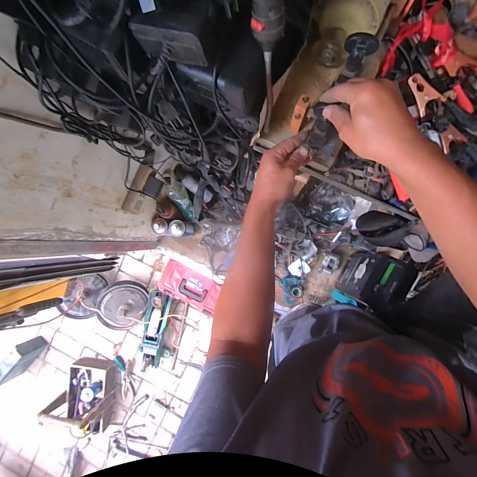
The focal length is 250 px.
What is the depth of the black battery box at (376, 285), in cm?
85.9
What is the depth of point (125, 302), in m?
1.31
